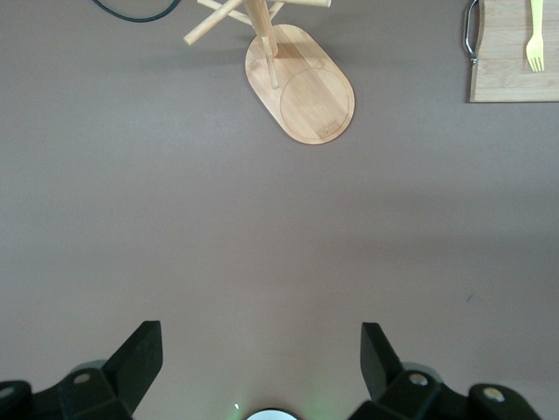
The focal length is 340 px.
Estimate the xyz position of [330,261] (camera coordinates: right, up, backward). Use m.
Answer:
(0.092, -0.089, -0.641)

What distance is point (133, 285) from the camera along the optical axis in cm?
67.2

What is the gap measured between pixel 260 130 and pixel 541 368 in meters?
0.710

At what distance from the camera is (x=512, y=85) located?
21.91 inches

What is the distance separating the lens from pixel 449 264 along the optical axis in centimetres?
63.1

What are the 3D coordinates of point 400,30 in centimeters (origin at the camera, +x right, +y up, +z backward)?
(19.9, 30.9, -56.5)

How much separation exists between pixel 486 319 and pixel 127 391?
705mm

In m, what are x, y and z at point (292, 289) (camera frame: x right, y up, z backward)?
(0.019, -0.146, -0.655)

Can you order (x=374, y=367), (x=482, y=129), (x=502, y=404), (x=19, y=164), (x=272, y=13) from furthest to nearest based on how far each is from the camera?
(x=19, y=164) → (x=482, y=129) → (x=272, y=13) → (x=374, y=367) → (x=502, y=404)

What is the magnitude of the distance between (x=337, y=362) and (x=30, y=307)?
641mm

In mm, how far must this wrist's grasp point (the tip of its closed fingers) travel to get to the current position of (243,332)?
546

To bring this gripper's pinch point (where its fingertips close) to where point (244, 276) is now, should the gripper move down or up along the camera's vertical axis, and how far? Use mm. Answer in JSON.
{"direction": "down", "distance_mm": 60}

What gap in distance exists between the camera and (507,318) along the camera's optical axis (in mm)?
643

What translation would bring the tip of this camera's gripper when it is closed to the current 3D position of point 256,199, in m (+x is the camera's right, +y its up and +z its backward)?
(-0.038, 0.088, -0.465)

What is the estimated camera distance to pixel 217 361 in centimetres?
69.1

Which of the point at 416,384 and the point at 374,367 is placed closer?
the point at 416,384

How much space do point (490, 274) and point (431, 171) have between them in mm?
227

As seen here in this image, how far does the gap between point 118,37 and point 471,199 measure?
0.693m

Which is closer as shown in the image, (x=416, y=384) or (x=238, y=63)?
(x=416, y=384)

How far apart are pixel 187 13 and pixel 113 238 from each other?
43.4 centimetres

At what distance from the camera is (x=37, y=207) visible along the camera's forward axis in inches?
25.77

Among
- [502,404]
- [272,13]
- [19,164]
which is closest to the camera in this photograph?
[502,404]

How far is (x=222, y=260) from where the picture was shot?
0.653 m

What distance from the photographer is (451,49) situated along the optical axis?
0.566m

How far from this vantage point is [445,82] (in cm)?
57.6

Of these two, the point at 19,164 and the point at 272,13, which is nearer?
the point at 272,13

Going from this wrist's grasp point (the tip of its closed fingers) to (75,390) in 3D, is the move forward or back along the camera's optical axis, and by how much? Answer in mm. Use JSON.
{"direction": "back", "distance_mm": 65}
